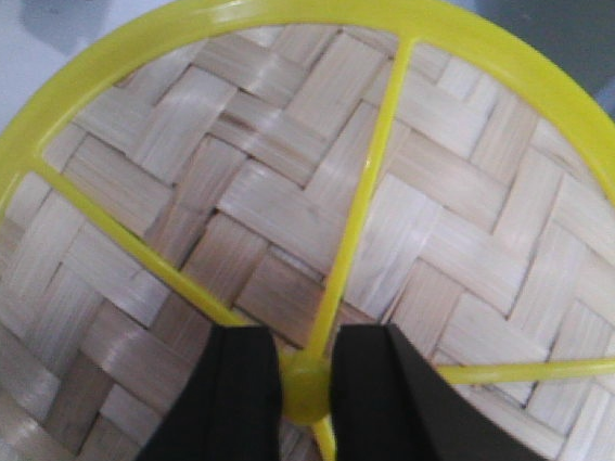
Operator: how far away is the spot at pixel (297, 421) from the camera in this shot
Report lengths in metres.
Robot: 0.119 m
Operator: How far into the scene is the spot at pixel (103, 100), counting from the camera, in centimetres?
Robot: 16.7 cm
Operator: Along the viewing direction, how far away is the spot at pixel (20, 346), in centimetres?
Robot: 14.6 cm
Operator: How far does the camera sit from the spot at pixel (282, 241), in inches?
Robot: 5.8 in
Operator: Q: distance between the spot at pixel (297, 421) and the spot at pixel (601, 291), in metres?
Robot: 0.099 m
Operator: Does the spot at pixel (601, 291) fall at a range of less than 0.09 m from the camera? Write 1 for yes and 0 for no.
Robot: 0
